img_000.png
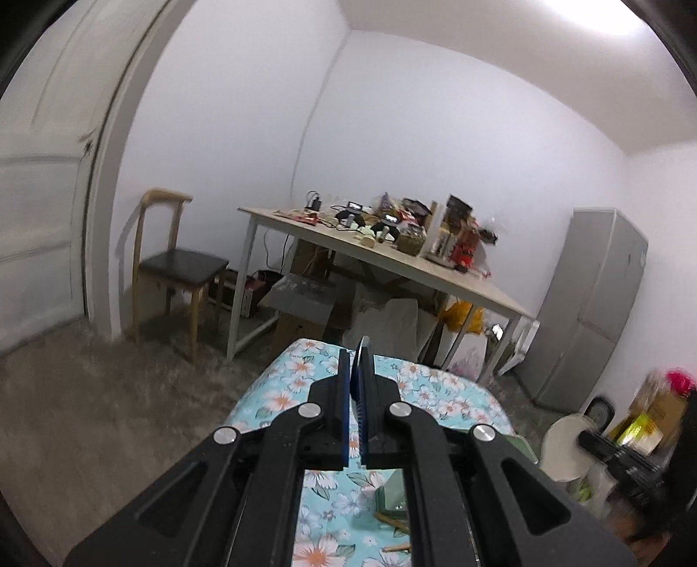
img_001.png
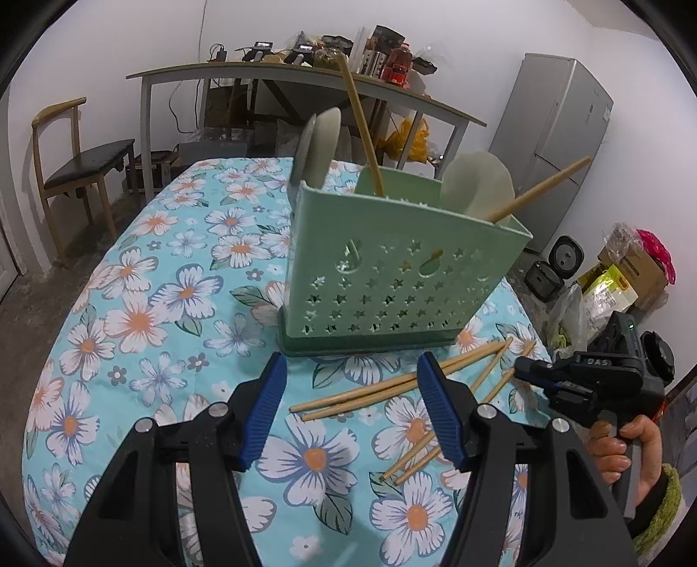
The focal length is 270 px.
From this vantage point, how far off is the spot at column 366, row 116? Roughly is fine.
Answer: That's 5 feet.
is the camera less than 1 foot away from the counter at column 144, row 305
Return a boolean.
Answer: true
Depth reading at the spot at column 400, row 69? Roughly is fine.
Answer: Maybe 3 feet.
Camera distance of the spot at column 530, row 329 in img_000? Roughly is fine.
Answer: Estimated at 6 feet.
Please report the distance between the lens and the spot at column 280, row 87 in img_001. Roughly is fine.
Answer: The camera is 4 feet from the spot at column 280, row 87 in img_001.
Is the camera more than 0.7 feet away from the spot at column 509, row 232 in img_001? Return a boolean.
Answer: false
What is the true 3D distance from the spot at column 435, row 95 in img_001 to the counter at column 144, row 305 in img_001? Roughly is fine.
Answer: Roughly 7 feet.
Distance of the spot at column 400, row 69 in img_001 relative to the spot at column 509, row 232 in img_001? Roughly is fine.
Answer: Approximately 4 feet.
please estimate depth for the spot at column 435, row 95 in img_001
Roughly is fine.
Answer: I'd say 5 feet.
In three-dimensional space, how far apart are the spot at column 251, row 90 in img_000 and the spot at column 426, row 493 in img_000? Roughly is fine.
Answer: I'd say 6 feet.
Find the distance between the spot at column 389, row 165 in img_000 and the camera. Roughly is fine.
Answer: It's about 7 feet away.
